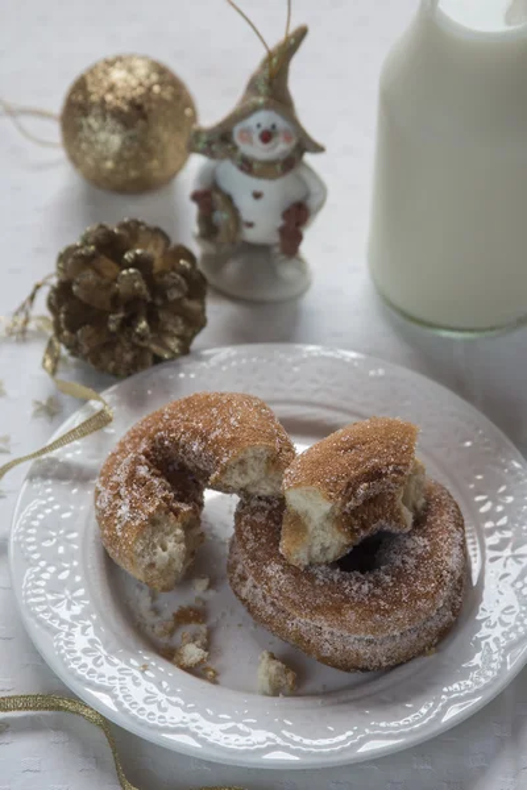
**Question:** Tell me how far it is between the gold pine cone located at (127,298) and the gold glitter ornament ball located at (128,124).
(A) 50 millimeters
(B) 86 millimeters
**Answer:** B

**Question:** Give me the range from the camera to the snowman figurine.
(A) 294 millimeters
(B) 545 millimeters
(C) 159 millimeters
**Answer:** B

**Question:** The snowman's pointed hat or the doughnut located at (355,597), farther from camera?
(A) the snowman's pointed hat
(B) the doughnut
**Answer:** A

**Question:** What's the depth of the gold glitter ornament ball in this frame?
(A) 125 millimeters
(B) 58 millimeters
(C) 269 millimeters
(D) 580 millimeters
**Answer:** D

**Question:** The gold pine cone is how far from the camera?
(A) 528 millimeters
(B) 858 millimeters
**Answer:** A

